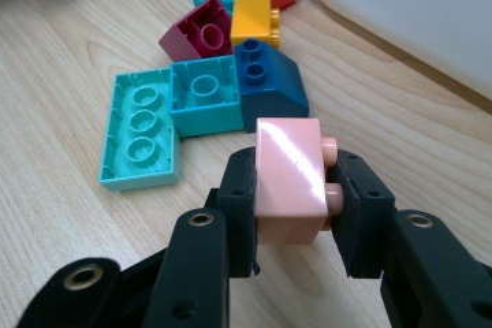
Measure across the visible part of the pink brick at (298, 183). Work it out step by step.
Physical size ≈ 4.0 cm
Edges: (298, 118), (298, 243)
Apparent size = 243 - 118 = 125 px
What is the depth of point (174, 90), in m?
0.137
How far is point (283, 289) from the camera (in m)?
0.113
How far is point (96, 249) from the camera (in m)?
0.123
